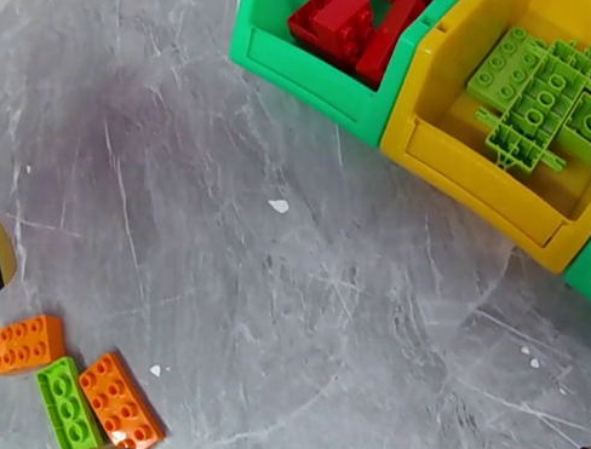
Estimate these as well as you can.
the yellow bin located at (465, 188) observed depth (cm)	25.2
the spot at (340, 237) depth (from camera) (cm)	29.7
the spot at (250, 148) depth value (cm)	32.8
the spot at (292, 372) camera range (cm)	28.0
the spot at (574, 234) camera depth (cm)	22.0
distance from camera to the spot at (523, 113) (cm)	27.6
line length the spot at (574, 234) to the yellow bin located at (465, 188) (cm)	6.2
